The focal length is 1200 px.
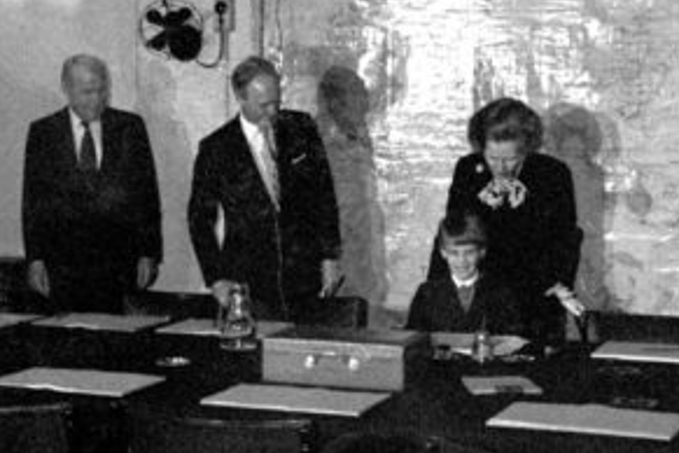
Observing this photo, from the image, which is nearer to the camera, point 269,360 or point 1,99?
point 269,360

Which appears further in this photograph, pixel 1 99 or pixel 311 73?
pixel 1 99

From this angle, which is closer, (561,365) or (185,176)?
(561,365)

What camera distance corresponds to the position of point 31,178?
4.88m

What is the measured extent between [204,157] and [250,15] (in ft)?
4.91

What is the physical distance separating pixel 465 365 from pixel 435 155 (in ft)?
8.07

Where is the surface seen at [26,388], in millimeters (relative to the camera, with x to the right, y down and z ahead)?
(-680, 354, 2769)

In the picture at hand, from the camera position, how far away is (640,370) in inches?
112

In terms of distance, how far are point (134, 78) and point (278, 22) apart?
34.8 inches

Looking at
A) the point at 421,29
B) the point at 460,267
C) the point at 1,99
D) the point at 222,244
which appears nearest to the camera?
the point at 460,267

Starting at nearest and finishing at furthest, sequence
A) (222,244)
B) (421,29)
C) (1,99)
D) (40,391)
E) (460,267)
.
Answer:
(40,391), (460,267), (222,244), (421,29), (1,99)

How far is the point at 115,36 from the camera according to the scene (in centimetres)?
610

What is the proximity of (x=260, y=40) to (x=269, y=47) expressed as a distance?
2.3 inches

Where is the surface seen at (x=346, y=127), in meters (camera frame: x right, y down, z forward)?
(0.03, -0.45, 5.48)

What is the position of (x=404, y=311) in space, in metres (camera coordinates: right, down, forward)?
(0.29, 0.38, 5.40)

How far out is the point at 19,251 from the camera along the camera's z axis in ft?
21.5

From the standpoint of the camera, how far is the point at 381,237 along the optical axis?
215 inches

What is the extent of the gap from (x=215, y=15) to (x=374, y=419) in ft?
11.9

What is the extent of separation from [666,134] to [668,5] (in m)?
0.52

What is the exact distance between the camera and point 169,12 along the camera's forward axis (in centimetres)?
581

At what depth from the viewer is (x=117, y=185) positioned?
4.80 m

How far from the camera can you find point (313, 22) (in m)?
5.51

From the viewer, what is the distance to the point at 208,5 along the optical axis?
5.76 meters
